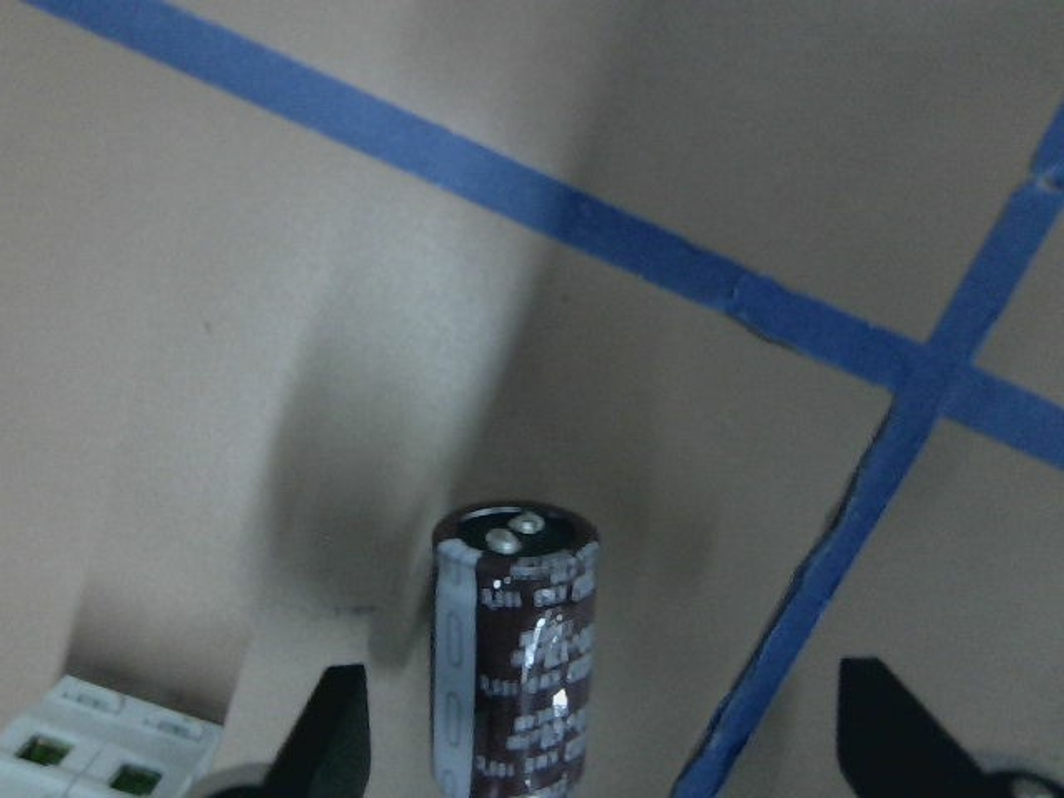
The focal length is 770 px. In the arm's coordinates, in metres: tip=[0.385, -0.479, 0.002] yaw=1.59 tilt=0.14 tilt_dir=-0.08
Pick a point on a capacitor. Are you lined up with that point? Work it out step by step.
Capacitor: pixel (516, 561)
Where the gripper would land: (595, 670)
Gap right in the picture ~ -0.015 m
Gap up in the picture ~ 0.037 m
Picture right, in the arm's axes = (cos(yaw), sin(yaw)) = (cos(1.59), sin(1.59)) = (-0.019, 1.000)
Picture up, in the arm's axes = (-sin(yaw), cos(yaw)) = (-1.000, -0.019)
Move = gap right * picture right + gap up * picture up = -0.015 * (-0.019, 1.000) + 0.037 * (-1.000, -0.019) = (-0.037, -0.016) m
Goal = tip + move = (0.385, -0.479) + (-0.037, -0.016) = (0.348, -0.495) m
Distance to move = sqrt((-0.037)**2 + (-0.016)**2) = 0.040 m
Lined up (within 0.02 m)? 0.040 >= 0.02, so no
